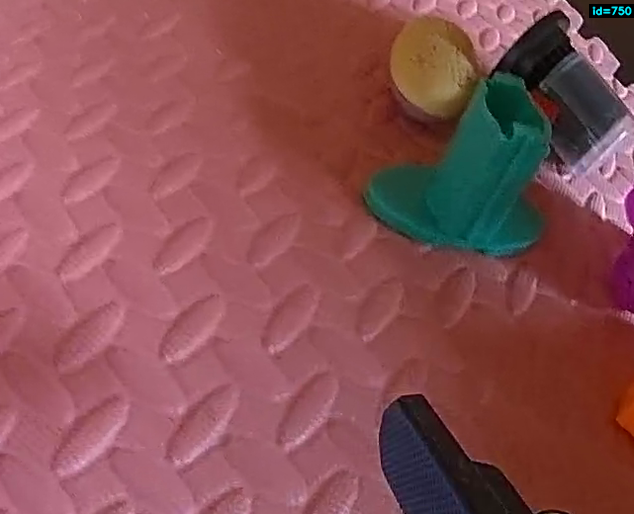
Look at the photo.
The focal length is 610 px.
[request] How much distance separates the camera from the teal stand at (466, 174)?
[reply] Roughly 21 cm.
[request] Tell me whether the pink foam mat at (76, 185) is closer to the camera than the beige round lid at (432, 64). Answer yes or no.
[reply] Yes.
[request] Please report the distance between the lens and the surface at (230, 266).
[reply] Roughly 20 cm.
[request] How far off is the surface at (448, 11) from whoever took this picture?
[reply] Roughly 34 cm.
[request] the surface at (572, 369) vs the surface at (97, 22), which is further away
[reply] The surface at (97, 22).
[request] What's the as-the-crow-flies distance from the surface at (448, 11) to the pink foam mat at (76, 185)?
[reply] Roughly 25 cm.
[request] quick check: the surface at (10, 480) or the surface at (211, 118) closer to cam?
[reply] The surface at (10, 480).
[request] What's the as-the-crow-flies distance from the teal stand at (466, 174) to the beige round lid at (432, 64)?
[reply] Roughly 7 cm.
